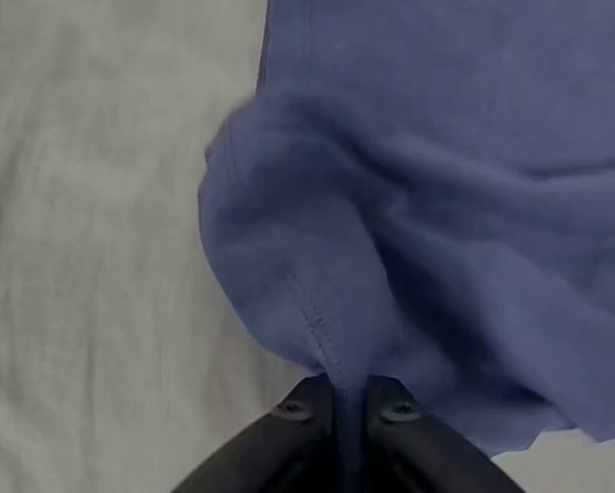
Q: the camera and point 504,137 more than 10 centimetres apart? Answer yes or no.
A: Yes.
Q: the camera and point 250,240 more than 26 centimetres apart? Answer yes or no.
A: No.
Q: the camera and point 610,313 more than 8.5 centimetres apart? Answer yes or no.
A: Yes.
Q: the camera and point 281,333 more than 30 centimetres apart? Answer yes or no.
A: No.
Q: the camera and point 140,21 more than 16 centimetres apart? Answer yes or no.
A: Yes.
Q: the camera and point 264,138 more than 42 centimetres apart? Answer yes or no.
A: No.
